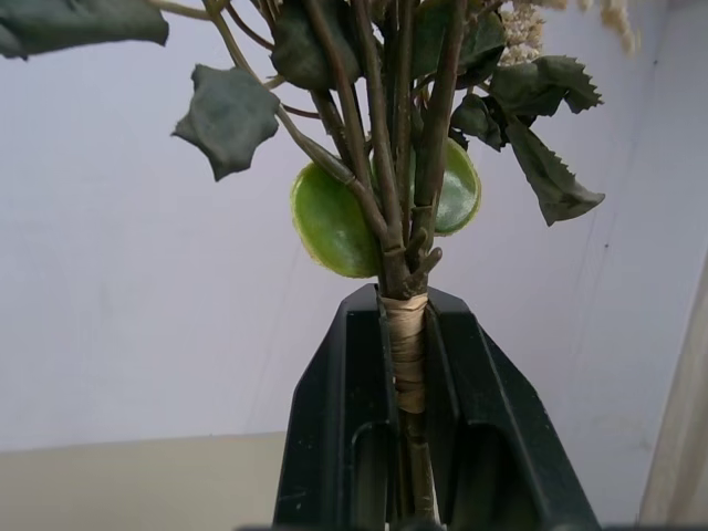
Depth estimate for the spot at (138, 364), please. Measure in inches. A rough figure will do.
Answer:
Around 20 inches.
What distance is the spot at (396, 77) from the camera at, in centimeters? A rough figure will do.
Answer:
Around 8 centimeters.
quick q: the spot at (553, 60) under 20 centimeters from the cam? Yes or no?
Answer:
Yes.
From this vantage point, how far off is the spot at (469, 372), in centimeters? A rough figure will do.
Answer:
Around 7 centimeters.
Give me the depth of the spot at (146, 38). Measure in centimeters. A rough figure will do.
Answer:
Around 8 centimeters.
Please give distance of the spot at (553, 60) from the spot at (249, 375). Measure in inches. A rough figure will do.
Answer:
Around 23 inches.
